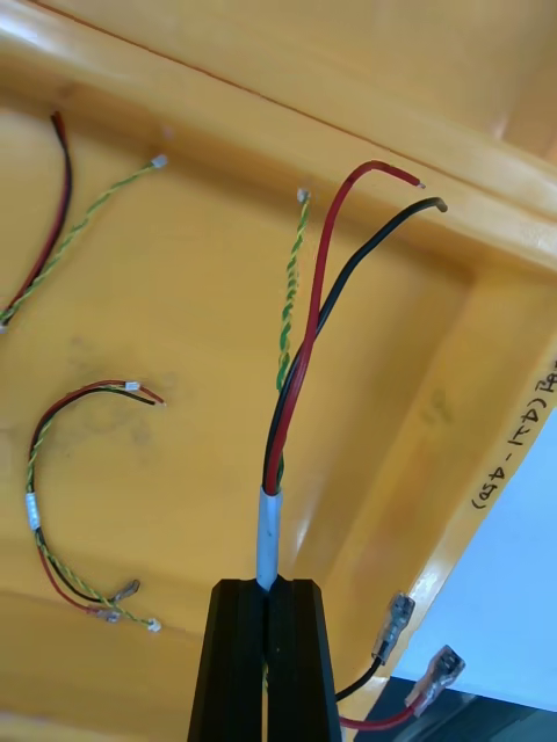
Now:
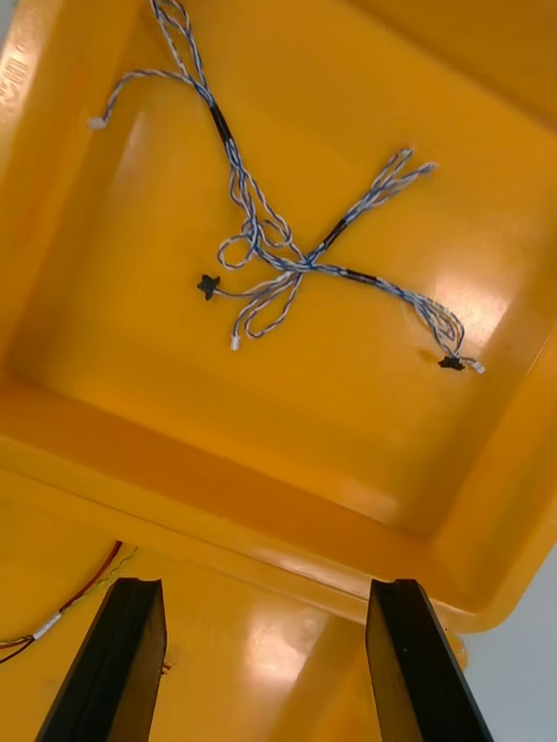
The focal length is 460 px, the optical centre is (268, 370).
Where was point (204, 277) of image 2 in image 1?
out of view
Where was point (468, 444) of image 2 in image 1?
out of view
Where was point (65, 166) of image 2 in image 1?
out of view
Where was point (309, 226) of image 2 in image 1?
out of view
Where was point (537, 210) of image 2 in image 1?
out of view
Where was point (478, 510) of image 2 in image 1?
out of view
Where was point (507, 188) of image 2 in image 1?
out of view
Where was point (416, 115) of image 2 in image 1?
out of view
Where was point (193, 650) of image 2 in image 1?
[191, 380]
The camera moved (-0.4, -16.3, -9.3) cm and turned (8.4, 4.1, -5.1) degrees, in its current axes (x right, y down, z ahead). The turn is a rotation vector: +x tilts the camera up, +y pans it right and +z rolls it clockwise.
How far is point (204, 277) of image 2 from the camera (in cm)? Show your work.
Match in image 1: out of view, so can't triangulate
Depth: about 26.4 cm
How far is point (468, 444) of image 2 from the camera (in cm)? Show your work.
Match in image 1: out of view, so can't triangulate
Depth: about 30.5 cm
